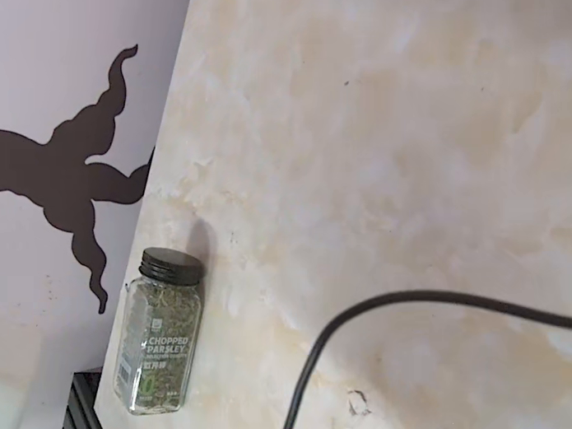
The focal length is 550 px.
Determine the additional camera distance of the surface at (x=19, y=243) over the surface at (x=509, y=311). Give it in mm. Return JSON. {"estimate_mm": 290}
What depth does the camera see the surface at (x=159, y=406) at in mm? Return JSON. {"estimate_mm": 376}
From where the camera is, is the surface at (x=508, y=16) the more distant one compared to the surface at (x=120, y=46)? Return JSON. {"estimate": false}
